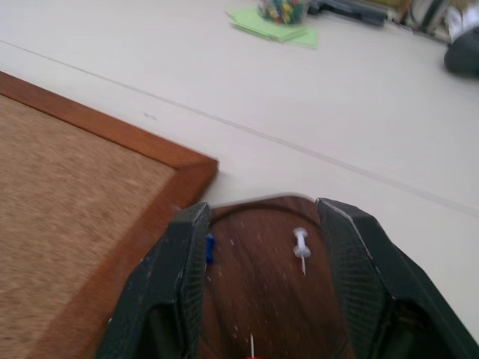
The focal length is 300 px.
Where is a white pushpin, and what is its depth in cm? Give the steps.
Location: (301, 244)
Endpoints: (297, 227), (306, 272)
Apparent size = √((306 − 297)² + (272 − 227)²) = 46 px
True size ≈ 2.7 cm
Depth = focal length × true size ÷ apparent size = 300 × 2.7 ÷ 46 = 17.6 cm
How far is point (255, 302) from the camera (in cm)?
14.8
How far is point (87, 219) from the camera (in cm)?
16.1
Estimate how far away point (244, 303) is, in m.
0.148
